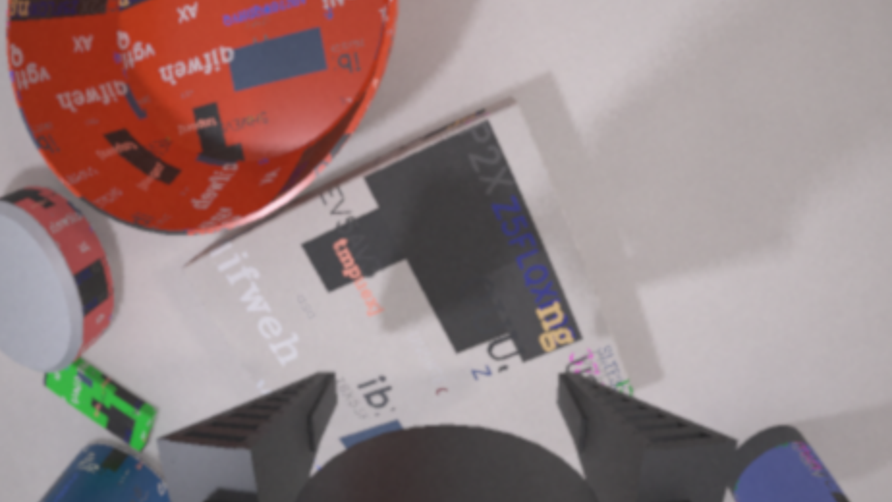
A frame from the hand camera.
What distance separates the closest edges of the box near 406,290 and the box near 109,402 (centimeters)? 8.7
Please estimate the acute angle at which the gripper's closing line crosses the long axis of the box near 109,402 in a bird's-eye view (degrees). 31
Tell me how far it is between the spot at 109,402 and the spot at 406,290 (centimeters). 18.3
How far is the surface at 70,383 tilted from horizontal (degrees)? 0
